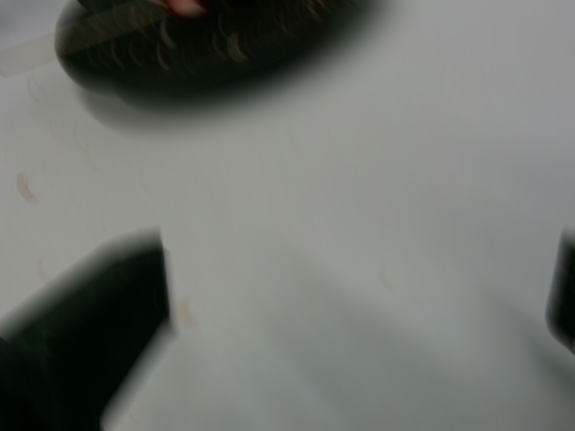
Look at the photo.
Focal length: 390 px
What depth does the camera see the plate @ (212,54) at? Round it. around 8 in
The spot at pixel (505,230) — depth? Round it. around 5 in
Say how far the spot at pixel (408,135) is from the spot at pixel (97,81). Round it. around 6 in
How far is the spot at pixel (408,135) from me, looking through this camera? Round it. around 6 in
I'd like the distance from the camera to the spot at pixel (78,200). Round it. around 7 in
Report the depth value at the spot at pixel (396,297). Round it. around 5 in
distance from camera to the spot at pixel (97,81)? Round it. around 8 in
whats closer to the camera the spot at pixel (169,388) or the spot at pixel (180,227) the spot at pixel (169,388)
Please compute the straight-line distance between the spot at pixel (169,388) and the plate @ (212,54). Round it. around 6 in
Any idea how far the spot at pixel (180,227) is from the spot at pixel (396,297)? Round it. around 4 in
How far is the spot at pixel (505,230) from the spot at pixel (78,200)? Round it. around 7 in
